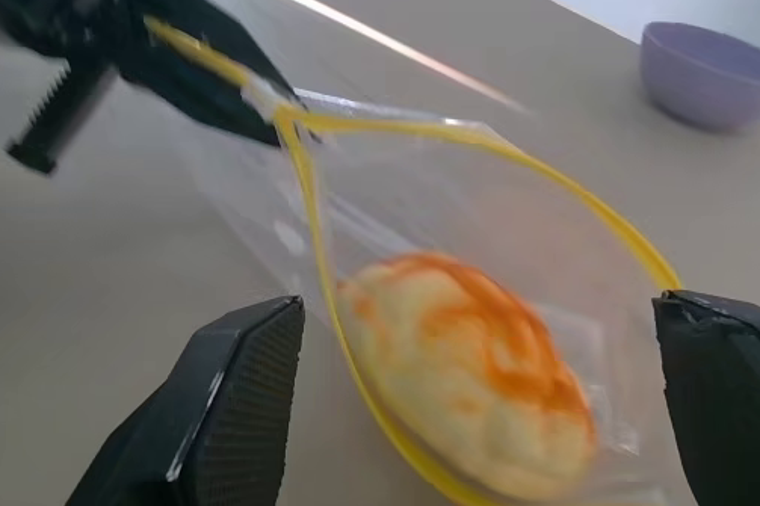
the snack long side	9.3 centimetres
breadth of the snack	5.4 centimetres
